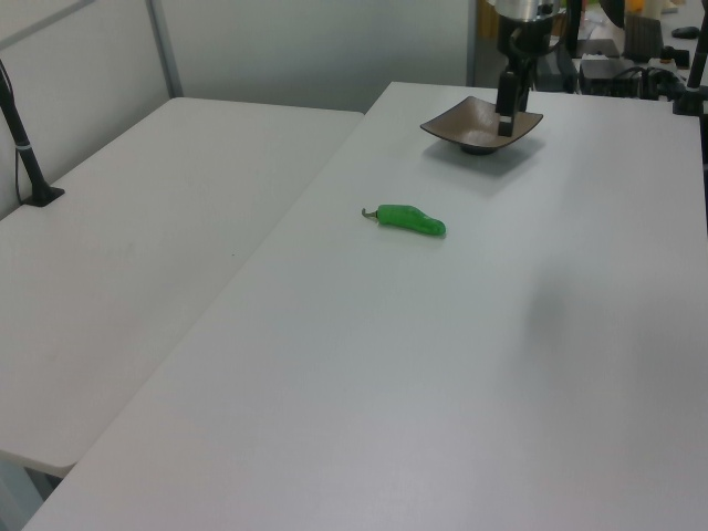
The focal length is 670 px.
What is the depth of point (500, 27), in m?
0.95
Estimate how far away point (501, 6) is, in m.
0.93
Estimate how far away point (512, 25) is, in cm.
93.5
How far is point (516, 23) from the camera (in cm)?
94.9
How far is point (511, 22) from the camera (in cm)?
94.6
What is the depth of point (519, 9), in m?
0.91
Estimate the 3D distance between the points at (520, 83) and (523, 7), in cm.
11.3
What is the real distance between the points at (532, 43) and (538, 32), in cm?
1.6
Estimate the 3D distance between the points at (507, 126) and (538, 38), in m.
0.13
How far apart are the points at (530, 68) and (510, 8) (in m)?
0.11
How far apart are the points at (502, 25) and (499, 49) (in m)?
0.03
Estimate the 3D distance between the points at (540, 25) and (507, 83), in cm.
8.8
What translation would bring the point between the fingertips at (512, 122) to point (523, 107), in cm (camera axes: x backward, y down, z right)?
-2.5, -2.8, 2.4
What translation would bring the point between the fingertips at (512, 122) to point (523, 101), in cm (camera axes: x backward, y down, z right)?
-1.9, -3.7, 2.2
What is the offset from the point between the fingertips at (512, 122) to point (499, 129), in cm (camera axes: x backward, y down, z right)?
3.7, 2.0, -2.9
